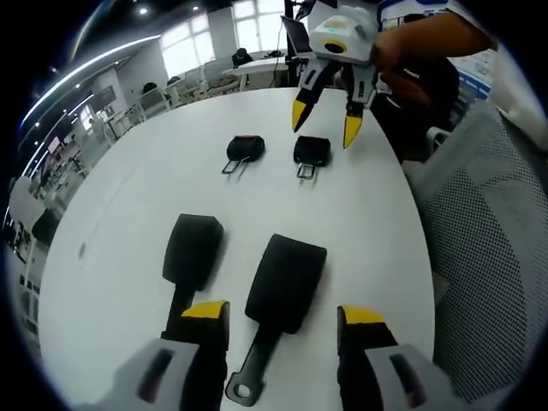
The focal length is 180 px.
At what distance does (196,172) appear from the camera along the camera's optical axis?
0.832 feet

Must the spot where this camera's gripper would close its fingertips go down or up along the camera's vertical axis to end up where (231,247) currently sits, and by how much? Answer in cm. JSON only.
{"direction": "up", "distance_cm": 2.9}

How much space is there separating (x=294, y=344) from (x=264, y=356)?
2.7cm

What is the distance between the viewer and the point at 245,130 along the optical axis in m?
0.319

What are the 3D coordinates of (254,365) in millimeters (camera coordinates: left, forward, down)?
(21, 109, 118)

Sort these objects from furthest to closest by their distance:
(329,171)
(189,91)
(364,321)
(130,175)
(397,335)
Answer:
(189,91) → (130,175) → (329,171) → (397,335) → (364,321)

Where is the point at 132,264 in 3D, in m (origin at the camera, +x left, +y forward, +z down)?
(0.189, 0.166, 0.058)

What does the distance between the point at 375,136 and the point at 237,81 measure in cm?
279.9

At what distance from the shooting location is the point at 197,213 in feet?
0.673

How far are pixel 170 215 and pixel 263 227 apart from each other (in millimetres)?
130

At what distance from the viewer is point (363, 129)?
0.298m

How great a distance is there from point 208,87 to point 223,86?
1.137 ft

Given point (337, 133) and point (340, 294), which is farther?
point (337, 133)

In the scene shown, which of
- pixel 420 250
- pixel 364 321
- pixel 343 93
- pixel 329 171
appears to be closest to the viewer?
pixel 364 321

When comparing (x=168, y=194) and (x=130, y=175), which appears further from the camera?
(x=130, y=175)

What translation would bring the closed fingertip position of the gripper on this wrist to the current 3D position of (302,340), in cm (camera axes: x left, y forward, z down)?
(-1.4, 0.6, 4.1)

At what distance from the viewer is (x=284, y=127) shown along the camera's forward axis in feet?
1.026

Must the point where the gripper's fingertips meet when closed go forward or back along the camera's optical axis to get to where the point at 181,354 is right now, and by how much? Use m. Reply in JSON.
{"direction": "back", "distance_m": 0.068}

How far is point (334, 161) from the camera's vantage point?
242 mm

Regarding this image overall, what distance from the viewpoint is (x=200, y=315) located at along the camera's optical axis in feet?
0.253

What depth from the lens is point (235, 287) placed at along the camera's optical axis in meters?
0.152

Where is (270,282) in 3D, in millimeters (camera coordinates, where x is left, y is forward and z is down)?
(8, 127, 47)

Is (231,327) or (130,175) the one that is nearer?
(231,327)

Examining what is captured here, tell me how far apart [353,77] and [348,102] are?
0.147ft

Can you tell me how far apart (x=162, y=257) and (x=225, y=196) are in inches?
4.29

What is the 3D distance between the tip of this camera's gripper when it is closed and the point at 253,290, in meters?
0.028

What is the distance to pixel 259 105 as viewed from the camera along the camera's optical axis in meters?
0.410
